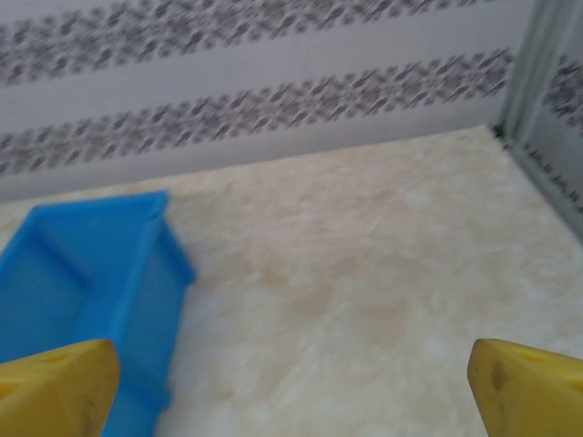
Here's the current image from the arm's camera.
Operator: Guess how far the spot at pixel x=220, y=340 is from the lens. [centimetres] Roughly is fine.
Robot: Along the camera's viewing axis, the spot at pixel x=220, y=340 is 37 centimetres out.
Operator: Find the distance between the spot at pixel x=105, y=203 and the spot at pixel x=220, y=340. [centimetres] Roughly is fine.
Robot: The Euclidean distance from the spot at pixel x=105, y=203 to the spot at pixel x=220, y=340 measures 18 centimetres.
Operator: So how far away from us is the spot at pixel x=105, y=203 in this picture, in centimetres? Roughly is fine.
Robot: From the lens, the spot at pixel x=105, y=203 is about 36 centimetres away.
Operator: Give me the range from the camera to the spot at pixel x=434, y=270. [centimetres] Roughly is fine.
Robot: Looking through the camera, the spot at pixel x=434, y=270 is about 39 centimetres away.
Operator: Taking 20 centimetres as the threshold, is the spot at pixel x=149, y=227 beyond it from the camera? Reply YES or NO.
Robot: YES
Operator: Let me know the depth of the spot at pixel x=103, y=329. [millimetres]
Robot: Seen from the camera, the spot at pixel x=103, y=329 lies at a depth of 391 millimetres.
